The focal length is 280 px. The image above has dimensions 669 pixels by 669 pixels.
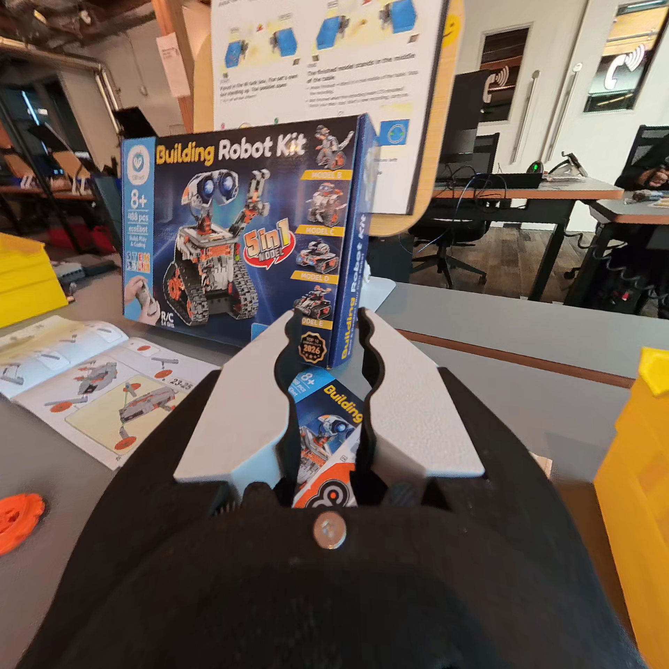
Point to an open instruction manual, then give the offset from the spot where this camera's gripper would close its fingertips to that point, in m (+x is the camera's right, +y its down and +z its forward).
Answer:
[90,383], offset (-0.252, 0.065, 0.139)

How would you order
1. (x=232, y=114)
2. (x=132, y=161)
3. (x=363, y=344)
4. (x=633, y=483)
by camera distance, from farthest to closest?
1. (x=232, y=114)
2. (x=132, y=161)
3. (x=633, y=483)
4. (x=363, y=344)

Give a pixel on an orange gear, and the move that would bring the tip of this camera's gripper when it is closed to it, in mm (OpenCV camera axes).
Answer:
[18, 521], offset (-199, 132, 25)

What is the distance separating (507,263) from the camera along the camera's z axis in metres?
2.61

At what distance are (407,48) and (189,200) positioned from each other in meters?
0.27

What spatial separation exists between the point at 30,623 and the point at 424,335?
1.232ft

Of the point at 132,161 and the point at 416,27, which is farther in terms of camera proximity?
the point at 132,161

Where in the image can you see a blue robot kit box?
[246,231]

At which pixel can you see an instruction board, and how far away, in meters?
[325, 54], 0.303 meters

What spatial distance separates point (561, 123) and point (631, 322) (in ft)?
13.61

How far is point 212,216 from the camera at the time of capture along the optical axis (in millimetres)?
303

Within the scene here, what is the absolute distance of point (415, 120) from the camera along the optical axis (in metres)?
0.28

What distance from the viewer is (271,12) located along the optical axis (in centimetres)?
31.7

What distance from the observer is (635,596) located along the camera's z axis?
134mm

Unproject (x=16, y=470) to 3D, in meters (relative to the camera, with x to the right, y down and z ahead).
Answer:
(-0.250, 0.107, 0.221)

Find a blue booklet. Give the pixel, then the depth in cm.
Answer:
(325, 409), 25.6 cm

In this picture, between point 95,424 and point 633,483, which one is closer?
point 633,483

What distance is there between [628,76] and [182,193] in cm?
456.7

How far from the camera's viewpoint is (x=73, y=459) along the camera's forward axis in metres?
0.23

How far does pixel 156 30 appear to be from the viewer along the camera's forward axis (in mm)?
4678

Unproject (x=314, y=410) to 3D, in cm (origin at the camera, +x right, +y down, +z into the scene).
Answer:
(-1.8, 6.9, 25.5)

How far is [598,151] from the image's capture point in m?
3.05
